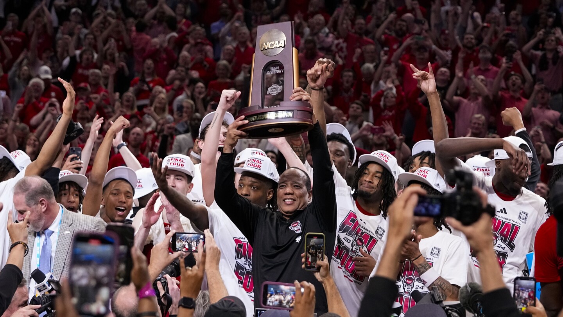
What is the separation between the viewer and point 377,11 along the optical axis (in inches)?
494

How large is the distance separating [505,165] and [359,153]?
8.77 feet

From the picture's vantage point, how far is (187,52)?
11.8 meters

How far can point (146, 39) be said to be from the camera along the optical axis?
12.5 meters

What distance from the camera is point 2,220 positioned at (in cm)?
556

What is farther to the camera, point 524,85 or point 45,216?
point 524,85

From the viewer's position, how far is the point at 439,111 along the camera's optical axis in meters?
5.32

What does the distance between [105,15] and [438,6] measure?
5.93 metres

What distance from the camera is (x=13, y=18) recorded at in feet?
42.1

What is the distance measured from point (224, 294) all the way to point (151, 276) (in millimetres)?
414

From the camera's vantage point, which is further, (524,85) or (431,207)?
(524,85)

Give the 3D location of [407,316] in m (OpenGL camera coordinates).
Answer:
(0.58, -0.73, -3.33)

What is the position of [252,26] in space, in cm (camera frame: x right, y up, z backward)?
(-52, 237, -1298)

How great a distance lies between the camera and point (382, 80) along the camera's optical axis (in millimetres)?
10602

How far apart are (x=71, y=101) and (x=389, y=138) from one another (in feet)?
14.1

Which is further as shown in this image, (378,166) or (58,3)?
(58,3)

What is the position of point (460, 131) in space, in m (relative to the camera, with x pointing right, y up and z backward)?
(2.40, 0.36, -9.63)

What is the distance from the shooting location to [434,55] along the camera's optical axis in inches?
448

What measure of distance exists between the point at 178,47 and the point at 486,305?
10723mm

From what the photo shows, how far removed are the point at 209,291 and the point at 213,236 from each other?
1121 millimetres

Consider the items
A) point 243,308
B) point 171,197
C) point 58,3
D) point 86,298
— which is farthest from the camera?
point 58,3

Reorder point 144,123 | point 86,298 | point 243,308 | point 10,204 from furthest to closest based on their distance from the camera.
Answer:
point 144,123, point 10,204, point 243,308, point 86,298

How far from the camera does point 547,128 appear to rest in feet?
30.4
